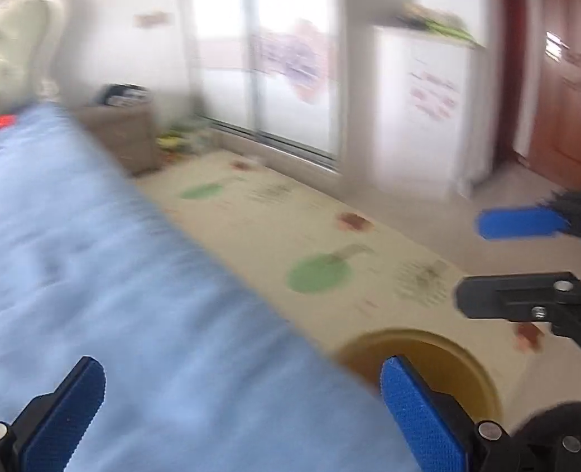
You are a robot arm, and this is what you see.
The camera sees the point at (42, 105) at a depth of 1.29 metres.
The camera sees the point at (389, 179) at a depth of 1.50 metres.
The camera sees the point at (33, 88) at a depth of 1.31 metres.
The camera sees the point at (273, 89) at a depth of 1.55 metres.
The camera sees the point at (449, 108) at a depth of 1.24 metres.
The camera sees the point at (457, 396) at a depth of 0.48 metres.
